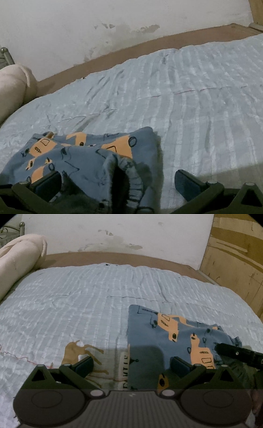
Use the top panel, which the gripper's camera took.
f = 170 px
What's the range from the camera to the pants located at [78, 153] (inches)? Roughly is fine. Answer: 6 inches
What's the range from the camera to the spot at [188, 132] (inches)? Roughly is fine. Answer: 7 inches
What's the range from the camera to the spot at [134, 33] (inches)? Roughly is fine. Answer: 50 inches
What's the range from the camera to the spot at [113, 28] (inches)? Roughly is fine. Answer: 51 inches
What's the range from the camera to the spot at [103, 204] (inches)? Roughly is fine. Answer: 4 inches
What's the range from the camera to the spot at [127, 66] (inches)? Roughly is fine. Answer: 20 inches
